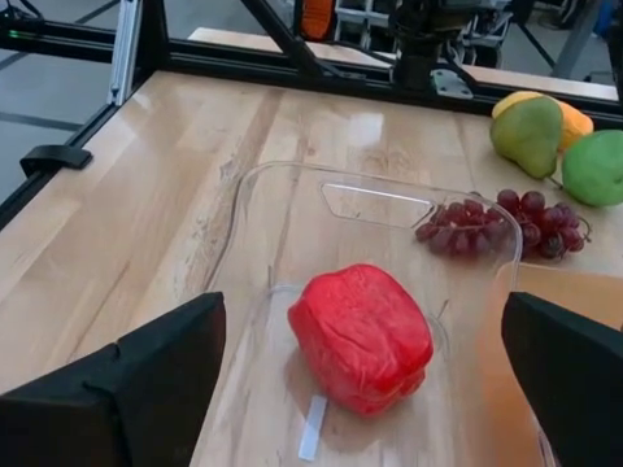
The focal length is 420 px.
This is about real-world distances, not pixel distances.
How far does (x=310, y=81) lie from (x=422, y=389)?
0.43 m

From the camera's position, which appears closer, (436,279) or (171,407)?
(171,407)

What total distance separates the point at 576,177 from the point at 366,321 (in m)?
0.33

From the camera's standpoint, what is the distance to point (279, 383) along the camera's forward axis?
269mm

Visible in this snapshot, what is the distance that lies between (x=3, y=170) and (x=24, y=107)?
1.777ft

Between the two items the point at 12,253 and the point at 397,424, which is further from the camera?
the point at 12,253

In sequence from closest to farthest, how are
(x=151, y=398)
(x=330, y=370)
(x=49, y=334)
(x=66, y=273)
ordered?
1. (x=151, y=398)
2. (x=330, y=370)
3. (x=49, y=334)
4. (x=66, y=273)

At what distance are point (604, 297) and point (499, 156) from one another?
256mm

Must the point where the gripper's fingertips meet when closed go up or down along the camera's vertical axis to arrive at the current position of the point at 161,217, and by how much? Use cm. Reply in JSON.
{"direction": "up", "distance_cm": 3.3}

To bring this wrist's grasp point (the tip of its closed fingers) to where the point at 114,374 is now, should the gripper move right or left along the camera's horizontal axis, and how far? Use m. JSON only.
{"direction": "left", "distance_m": 0.043}

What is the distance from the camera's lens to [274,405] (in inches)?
10.15

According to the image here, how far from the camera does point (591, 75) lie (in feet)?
8.80

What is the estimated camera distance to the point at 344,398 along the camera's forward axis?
237 mm

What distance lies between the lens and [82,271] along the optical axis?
320mm

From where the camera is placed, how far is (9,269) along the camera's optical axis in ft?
1.03

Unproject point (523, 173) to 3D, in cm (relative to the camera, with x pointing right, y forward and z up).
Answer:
(24.4, 47.5, 6.9)

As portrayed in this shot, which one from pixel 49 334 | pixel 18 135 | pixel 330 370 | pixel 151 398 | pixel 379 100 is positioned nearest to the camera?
pixel 151 398

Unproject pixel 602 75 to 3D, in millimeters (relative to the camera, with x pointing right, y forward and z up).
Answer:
(1910, 2680, 1033)

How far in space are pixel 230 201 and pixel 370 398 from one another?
23.3 centimetres

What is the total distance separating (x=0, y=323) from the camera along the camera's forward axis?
0.926ft

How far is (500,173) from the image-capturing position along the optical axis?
1.544 feet

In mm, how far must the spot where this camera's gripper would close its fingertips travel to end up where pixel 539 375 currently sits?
43

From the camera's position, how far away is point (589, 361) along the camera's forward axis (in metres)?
0.07

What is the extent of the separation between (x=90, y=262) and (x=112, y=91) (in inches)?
10.74

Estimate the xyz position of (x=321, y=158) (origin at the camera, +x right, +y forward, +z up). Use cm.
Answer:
(1.1, 45.8, 8.1)

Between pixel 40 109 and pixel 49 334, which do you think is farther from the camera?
pixel 40 109

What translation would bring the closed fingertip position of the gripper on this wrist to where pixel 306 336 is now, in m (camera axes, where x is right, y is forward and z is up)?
(-0.016, 0.128, -0.039)
